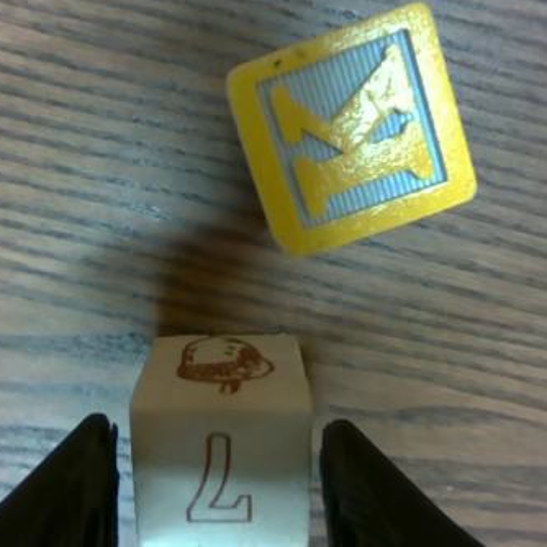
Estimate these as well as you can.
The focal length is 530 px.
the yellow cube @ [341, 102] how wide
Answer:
3.0cm.
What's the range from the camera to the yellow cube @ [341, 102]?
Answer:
7.5cm.
